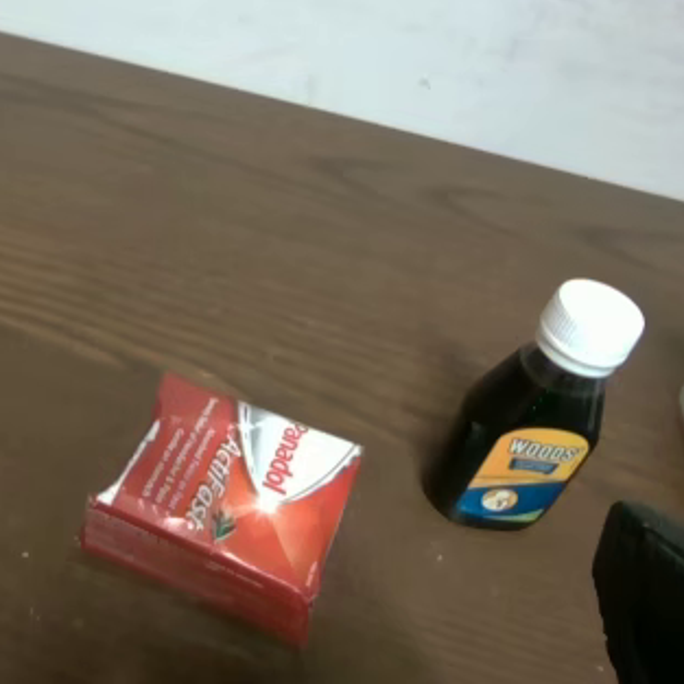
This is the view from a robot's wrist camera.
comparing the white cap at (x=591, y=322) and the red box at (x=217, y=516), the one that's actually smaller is the white cap.
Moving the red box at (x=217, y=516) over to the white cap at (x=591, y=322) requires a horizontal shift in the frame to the right.
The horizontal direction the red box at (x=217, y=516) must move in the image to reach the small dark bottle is right.
